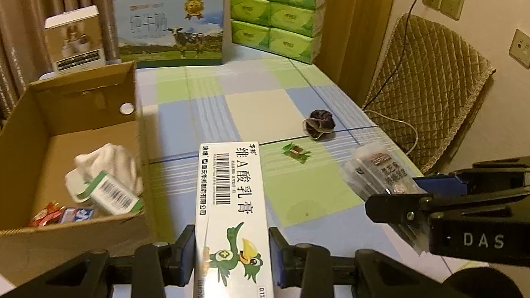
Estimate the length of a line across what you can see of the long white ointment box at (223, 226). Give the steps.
Physical size: about 3.7 cm
Edge pixels: (195, 226), (267, 226)
Size in pixels = 267 - 195 = 72 px
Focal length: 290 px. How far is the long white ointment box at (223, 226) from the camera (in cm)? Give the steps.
Depth = focal length * physical size / size in pixels = 290 * 3.7 / 72 = 14.9 cm
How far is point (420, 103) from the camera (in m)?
0.824
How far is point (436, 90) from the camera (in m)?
0.748
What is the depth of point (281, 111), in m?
0.590
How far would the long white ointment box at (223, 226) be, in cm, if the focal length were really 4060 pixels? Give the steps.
Depth = focal length * physical size / size in pixels = 4060 * 3.7 / 72 = 208.6 cm
